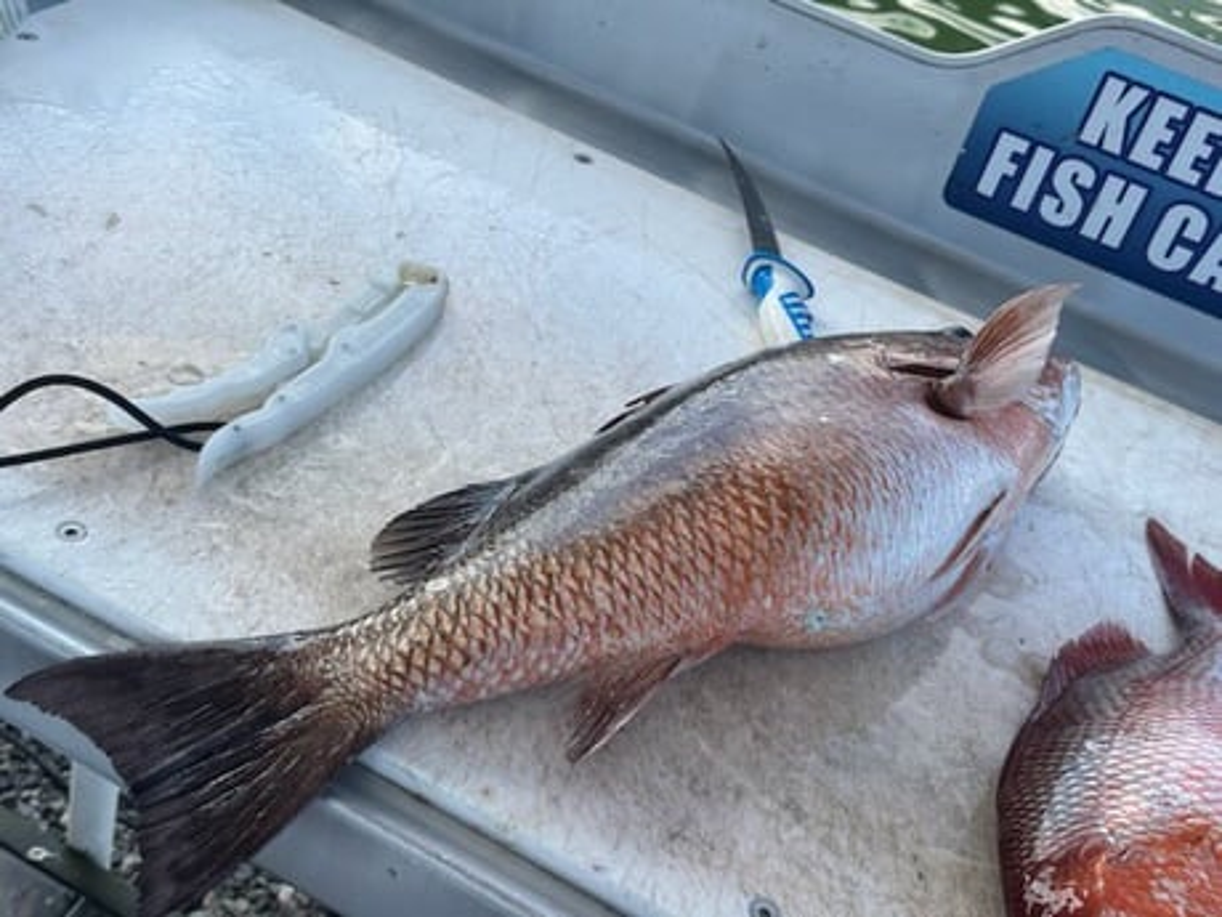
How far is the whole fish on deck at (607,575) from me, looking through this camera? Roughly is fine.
101 centimetres.

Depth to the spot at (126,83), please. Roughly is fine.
139 centimetres.

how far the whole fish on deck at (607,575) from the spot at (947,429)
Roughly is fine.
24 centimetres.

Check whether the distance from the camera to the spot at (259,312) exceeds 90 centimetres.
Yep.

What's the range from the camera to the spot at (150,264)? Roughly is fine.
123 centimetres.

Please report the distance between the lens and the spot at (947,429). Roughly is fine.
113 centimetres.

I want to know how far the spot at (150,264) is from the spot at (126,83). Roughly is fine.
22 centimetres.

